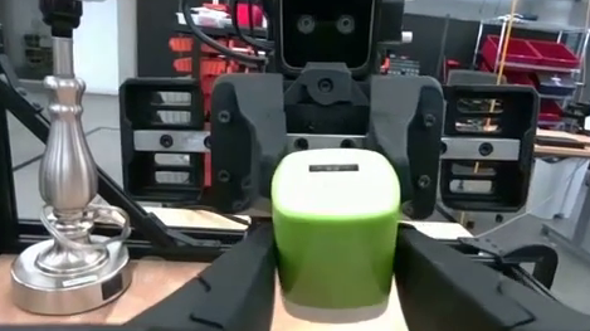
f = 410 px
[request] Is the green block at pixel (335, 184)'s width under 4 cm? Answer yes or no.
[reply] yes
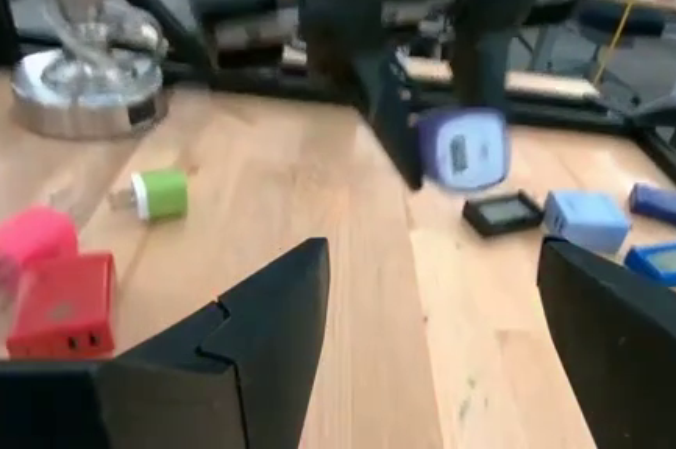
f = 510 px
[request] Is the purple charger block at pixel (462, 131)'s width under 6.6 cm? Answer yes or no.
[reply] yes
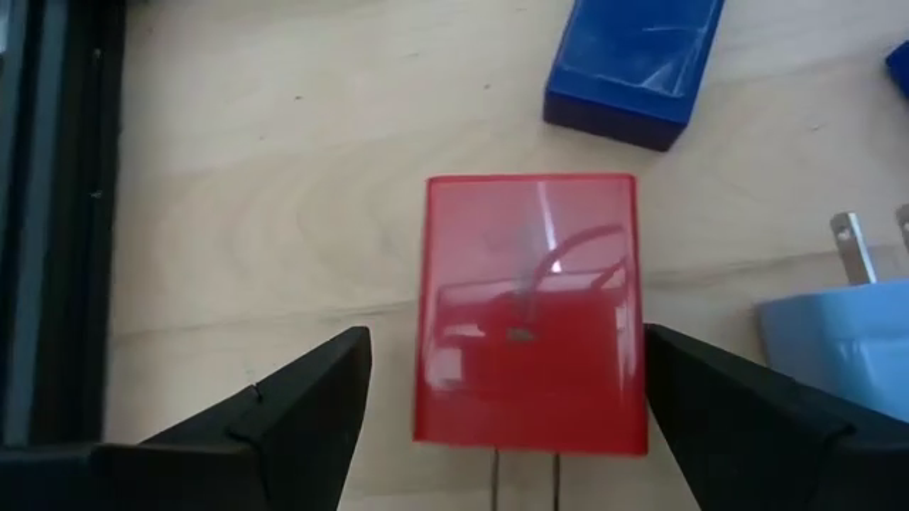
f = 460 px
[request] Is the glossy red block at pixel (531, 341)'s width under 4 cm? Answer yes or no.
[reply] no
